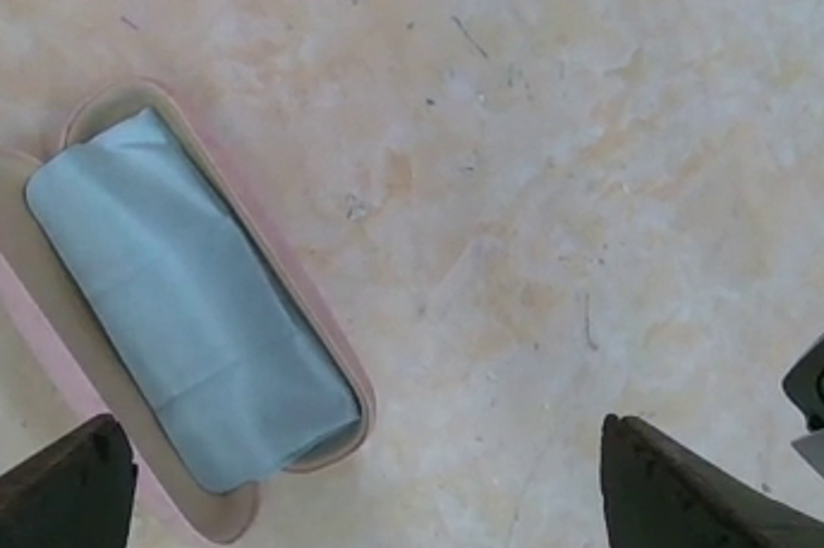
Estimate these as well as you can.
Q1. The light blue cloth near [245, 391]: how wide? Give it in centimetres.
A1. Close to 6.4 centimetres.

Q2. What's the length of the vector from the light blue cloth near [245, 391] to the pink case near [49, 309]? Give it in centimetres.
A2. Approximately 8.2 centimetres.

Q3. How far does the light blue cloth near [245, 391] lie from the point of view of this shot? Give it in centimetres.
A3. I'd estimate 35.6 centimetres.

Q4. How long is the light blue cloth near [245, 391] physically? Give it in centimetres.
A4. close to 13.8 centimetres

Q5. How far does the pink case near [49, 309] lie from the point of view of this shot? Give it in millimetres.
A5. The depth is 308 millimetres.

